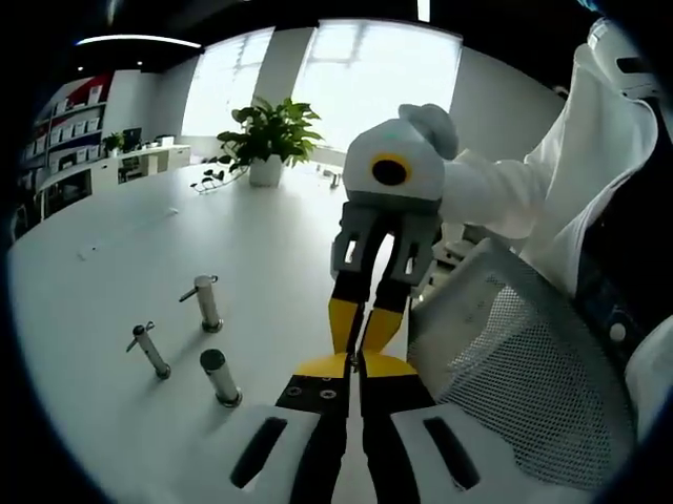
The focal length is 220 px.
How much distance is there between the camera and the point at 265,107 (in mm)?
640

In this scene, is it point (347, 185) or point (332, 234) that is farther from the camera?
point (332, 234)

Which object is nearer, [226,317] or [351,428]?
[351,428]

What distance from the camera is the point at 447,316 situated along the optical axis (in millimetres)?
274

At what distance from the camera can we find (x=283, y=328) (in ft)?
0.79

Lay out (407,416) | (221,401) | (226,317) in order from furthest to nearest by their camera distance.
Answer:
(226,317) > (221,401) > (407,416)

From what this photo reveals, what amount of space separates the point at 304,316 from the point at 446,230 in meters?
2.29

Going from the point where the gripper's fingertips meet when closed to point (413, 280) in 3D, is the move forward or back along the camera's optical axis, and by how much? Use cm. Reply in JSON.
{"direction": "forward", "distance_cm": 3.2}

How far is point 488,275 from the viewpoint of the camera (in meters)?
0.24

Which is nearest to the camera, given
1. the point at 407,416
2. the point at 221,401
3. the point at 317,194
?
the point at 407,416

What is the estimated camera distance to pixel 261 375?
180mm

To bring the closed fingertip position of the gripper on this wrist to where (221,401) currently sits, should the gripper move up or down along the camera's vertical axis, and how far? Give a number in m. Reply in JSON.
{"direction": "down", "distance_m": 0.068}

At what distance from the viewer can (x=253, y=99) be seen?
2.17m

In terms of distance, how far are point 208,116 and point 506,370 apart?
13.550 ft

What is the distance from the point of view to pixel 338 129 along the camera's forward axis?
2223 mm

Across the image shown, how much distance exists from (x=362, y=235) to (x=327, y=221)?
1.402ft

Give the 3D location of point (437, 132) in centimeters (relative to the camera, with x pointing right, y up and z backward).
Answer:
(6.1, 8.7, -13.0)

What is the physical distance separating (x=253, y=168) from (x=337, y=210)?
36.1 cm

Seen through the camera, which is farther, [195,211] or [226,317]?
[195,211]

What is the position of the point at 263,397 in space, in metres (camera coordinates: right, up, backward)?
(-0.078, -0.126, -0.160)

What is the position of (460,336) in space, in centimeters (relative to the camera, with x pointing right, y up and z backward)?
(14.0, -10.2, -24.7)

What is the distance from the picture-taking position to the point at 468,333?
0.24 meters

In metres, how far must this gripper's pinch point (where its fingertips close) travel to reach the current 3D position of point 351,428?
0.10

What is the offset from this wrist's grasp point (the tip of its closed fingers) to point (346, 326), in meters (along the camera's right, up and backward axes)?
(-0.006, 0.013, -0.027)

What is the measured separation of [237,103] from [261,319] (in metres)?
3.49

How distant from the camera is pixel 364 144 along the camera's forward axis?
0.13 meters

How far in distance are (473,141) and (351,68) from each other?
1593 mm
